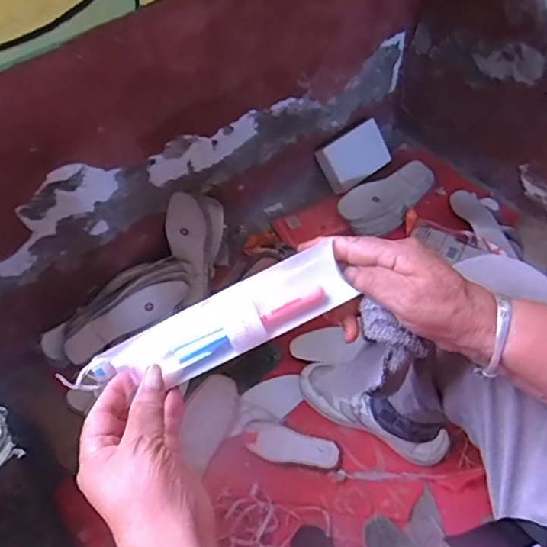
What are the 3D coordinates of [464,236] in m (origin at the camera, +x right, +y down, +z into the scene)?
(0.382, -0.073, 1.078)

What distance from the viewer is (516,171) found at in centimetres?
109.9

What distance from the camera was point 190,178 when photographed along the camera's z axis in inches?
37.05

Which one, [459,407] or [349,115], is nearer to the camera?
[459,407]

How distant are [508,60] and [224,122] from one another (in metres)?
0.529

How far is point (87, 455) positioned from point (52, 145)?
0.494m

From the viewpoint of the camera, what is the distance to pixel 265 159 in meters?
1.051

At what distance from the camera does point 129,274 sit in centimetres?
92.4

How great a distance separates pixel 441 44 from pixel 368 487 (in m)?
0.837

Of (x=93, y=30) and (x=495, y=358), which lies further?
(x=93, y=30)

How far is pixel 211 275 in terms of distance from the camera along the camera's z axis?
103.7 cm

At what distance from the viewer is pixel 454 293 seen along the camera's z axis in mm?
361

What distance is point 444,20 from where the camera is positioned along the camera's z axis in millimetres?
1034

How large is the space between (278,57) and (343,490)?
708 millimetres

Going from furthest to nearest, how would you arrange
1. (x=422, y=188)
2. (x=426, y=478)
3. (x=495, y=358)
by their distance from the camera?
(x=422, y=188) → (x=426, y=478) → (x=495, y=358)

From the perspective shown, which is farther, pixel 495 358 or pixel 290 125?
pixel 290 125

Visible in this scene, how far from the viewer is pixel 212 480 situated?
0.811 meters

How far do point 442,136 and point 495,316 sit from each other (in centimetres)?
92.7

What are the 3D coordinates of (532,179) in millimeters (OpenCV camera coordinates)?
(513, -186, 1073)

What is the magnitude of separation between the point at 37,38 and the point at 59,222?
0.272m

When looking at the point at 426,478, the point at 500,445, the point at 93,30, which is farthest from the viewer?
the point at 426,478

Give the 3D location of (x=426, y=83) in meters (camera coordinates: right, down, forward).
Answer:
(0.329, -0.408, 1.158)

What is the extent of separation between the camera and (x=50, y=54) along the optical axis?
2.074 ft
